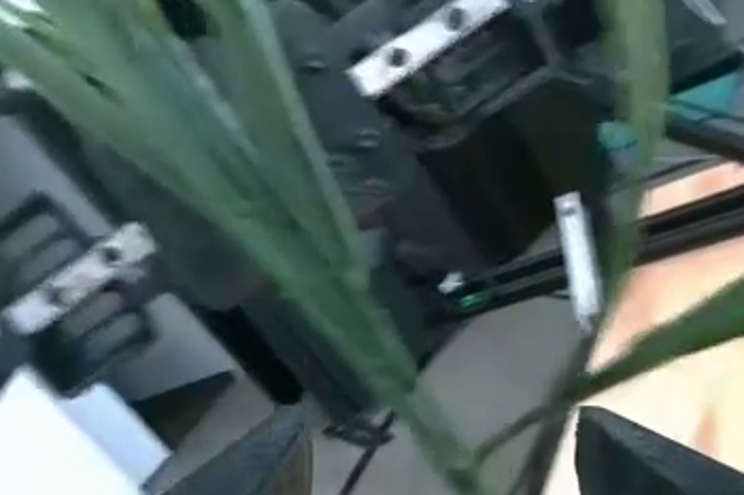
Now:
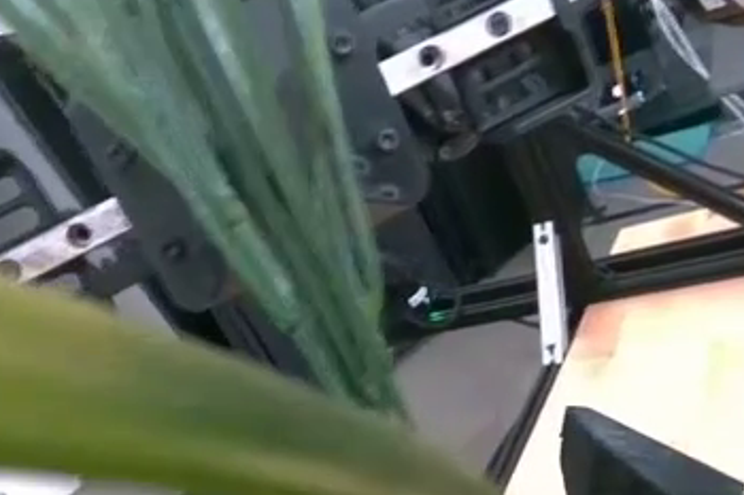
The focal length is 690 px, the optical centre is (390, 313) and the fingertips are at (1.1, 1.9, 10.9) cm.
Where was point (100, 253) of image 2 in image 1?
[135, 272]
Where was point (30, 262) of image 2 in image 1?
[71, 286]
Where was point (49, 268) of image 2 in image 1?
[89, 290]
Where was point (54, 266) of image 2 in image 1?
[93, 288]
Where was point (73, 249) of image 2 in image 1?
[108, 270]
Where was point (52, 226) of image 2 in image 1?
[86, 251]
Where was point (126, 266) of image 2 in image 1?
[156, 278]
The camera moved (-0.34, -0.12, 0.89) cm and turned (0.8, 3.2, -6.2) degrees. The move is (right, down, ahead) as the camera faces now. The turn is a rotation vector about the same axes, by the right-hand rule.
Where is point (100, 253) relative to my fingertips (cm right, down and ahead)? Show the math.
Same point in image 1: (135, 272)
Lens distortion: small
With the camera's turn undone = (135, 272) rotated by (-0.8, -3.2, 6.2) degrees = (96, 251)
Disparity in x = 96 - 100 = -4 px, too small to triangulate
Estimated depth ≈ 17.7 cm
Right of the camera = (x - centre x) · depth / focal length = (100 - 390) · 17.7 / 690 = -7.4 cm
Down from the camera = (y - centre y) · depth / focal length = (253 - 313) · 17.7 / 690 = -1.5 cm
Offset = (right, down, depth) - fingertips = (-7.4, -1.5, 17.7) - (1.1, 1.9, 10.9) = (-8.5, -3.4, 6.8) cm
Is that point where the fingertips would close? no
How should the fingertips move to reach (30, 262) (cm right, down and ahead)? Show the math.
Same point in image 1: (71, 286)
Lens distortion: small
With the camera's turn undone = (71, 286) rotated by (-0.8, -3.2, 6.2) degrees = (28, 258)
Disparity in y = 258 - 262 = -4 px, too small to triangulate
Estimated depth ≈ 18.1 cm
Right of the camera = (x - centre x) · depth / focal length = (30 - 390) · 18.1 / 690 = -9.4 cm
Down from the camera = (y - centre y) · depth / focal length = (262 - 313) · 18.1 / 690 = -1.3 cm
Offset = (right, down, depth) - fingertips = (-9.4, -1.3, 18.1) - (1.1, 1.9, 10.9) = (-10.5, -3.2, 7.2) cm
Is that point where the fingertips would close? no
